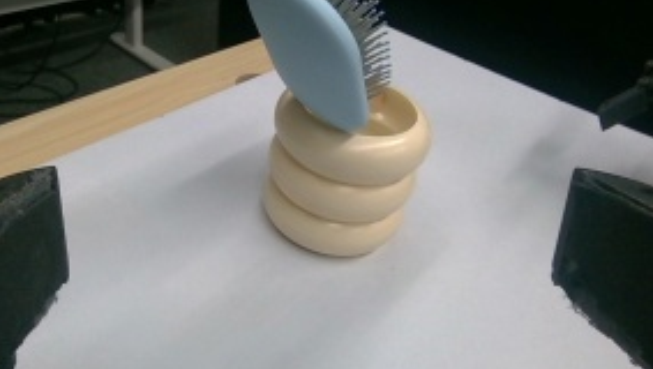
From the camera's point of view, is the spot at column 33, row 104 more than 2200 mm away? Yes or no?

no

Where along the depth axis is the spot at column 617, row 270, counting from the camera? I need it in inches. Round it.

It's about 3 in away.

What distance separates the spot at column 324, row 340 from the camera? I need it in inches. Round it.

The depth is 12 in.

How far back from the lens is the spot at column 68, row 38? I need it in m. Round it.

I'd estimate 1.83 m.

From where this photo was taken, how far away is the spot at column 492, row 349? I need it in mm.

It's roughly 330 mm from the lens.

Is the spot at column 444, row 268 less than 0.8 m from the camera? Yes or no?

yes

